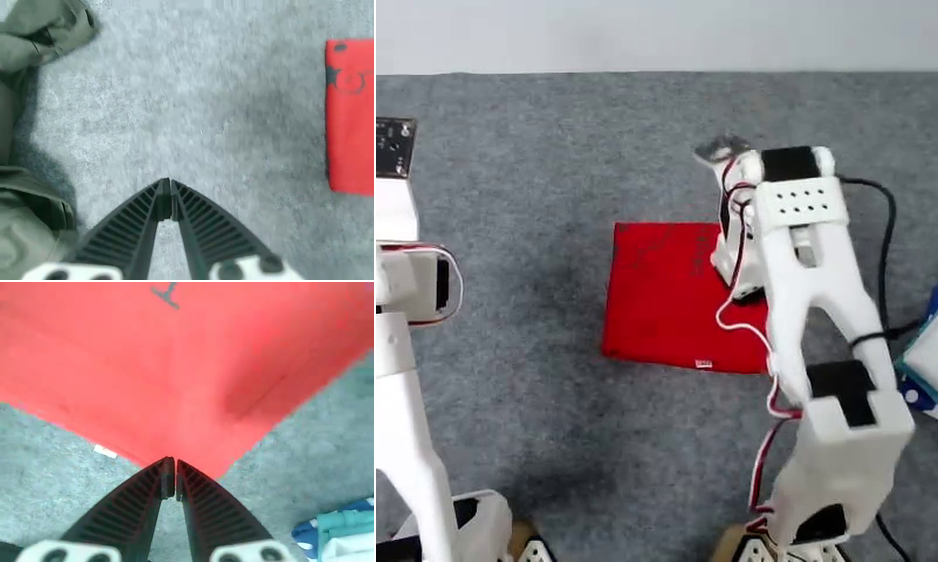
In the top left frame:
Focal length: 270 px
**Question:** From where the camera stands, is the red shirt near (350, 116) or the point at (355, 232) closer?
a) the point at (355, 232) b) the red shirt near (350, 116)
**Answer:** b)

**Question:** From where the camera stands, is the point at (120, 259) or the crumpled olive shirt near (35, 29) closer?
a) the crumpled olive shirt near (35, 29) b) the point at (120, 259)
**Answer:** b)

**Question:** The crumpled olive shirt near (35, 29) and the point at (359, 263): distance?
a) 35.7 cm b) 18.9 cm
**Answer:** a)

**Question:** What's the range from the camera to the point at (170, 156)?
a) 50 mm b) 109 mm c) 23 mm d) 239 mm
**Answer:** d)

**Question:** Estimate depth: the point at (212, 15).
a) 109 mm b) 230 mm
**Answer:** b)

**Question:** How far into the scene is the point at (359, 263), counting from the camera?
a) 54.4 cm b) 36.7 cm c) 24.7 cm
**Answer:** c)

